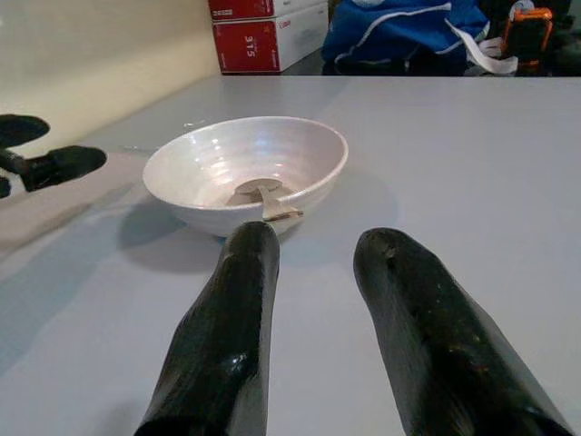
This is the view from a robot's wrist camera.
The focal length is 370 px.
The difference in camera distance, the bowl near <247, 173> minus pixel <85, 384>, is 144 mm.
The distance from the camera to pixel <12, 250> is 318 mm.
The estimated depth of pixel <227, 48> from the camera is 811 mm.
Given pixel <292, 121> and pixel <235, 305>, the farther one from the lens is pixel <292, 121>.
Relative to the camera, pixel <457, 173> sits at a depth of 349 mm.
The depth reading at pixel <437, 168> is 359 mm.
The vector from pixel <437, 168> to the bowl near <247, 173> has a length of 185 mm.
